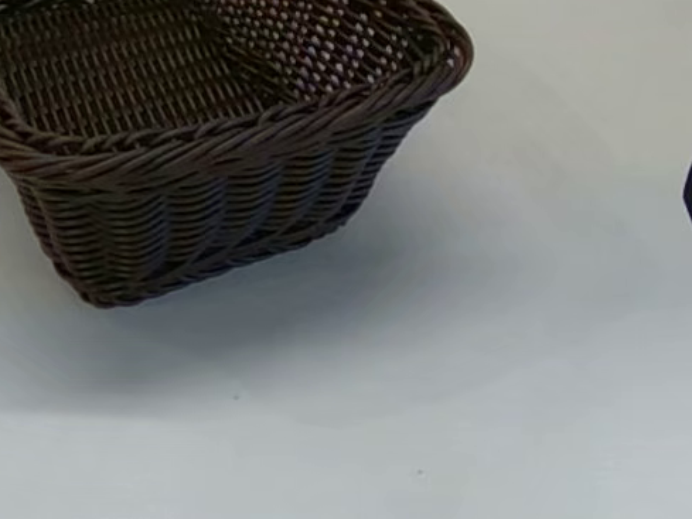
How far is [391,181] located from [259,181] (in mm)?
145

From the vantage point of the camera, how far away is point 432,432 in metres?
0.415

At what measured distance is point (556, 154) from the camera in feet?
1.901

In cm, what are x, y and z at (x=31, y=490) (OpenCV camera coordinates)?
(-12.8, 9.5, 35.9)

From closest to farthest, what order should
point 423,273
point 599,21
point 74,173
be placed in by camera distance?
point 74,173 → point 423,273 → point 599,21

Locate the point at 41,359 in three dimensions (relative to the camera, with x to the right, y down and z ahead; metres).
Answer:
(-0.139, 0.046, 0.406)

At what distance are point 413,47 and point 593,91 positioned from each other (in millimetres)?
219

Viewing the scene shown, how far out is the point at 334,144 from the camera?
1.358ft

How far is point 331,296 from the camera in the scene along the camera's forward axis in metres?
0.464

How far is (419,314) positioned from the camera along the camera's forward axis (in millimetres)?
464

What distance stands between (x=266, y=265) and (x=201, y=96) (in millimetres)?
137

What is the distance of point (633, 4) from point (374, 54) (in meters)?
0.337

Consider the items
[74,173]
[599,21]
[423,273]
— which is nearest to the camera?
[74,173]

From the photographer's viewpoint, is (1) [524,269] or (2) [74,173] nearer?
(2) [74,173]

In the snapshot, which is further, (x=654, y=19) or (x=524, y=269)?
(x=654, y=19)

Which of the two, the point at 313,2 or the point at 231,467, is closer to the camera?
the point at 231,467

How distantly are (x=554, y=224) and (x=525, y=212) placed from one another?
16mm

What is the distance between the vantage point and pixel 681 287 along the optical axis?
50.7 cm

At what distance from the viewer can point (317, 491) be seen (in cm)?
38.3

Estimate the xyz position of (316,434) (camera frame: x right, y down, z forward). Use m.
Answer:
(-0.014, 0.076, 0.403)

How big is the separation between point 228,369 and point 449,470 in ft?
0.349

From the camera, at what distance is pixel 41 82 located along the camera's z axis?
1.791 ft

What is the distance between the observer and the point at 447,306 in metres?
0.473
